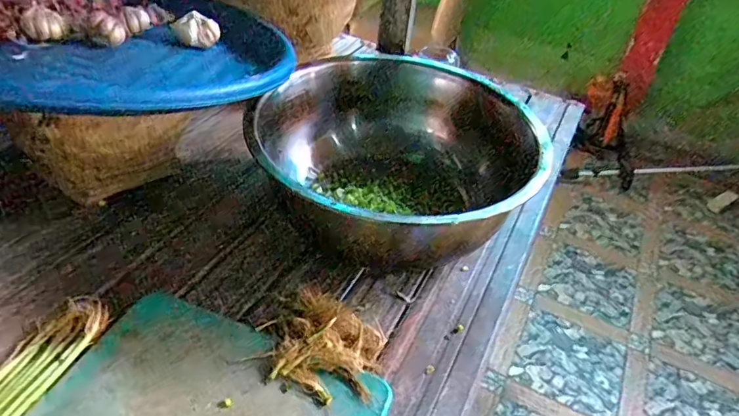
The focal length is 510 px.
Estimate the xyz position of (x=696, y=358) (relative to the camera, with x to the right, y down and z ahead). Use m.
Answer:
(1.167, 0.537, 1.824)

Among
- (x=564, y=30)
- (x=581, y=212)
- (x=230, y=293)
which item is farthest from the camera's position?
(x=581, y=212)

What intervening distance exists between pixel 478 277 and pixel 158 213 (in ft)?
1.416

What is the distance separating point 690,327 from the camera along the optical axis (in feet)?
6.432

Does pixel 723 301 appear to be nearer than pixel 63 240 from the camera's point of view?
No

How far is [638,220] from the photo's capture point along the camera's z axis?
2.456 m

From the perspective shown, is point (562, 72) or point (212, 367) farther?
point (562, 72)

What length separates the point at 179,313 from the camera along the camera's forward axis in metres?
0.564

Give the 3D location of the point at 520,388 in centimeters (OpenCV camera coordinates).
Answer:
(47.3, 56.3, 159.8)

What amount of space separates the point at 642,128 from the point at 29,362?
8.396 ft

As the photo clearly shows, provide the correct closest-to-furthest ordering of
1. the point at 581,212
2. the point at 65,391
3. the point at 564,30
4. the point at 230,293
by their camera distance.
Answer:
the point at 65,391
the point at 230,293
the point at 564,30
the point at 581,212

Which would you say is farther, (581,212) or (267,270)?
(581,212)

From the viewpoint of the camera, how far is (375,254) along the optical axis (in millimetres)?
639

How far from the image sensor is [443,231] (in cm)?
68.3

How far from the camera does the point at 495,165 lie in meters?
0.718

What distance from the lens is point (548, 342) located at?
1746mm

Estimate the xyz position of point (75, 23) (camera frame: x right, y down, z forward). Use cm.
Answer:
(-38.5, -24.2, 67.0)

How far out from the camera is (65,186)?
0.654 metres

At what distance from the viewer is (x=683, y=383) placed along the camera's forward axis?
1.726m

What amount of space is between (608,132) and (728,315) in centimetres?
97.1

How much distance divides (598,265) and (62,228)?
1.962 meters

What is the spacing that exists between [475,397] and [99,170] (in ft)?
4.076

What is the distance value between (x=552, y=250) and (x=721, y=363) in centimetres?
69.8
